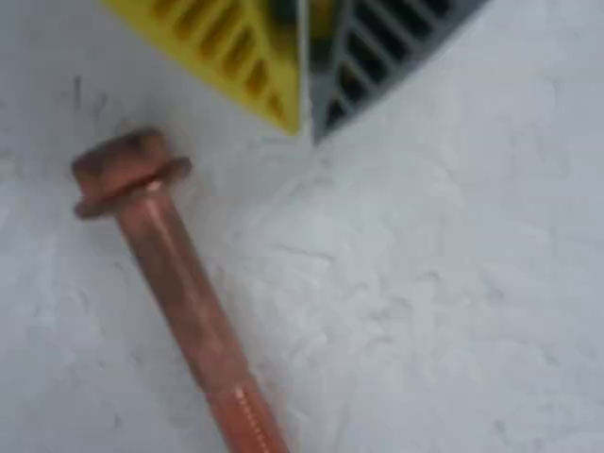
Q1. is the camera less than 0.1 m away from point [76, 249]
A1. No.

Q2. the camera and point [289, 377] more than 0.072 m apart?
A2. Yes.

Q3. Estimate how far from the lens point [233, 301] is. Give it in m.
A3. 0.145 m.

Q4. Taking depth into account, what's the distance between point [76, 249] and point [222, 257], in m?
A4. 0.052 m.

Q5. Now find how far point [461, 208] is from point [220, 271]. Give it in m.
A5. 0.086 m.

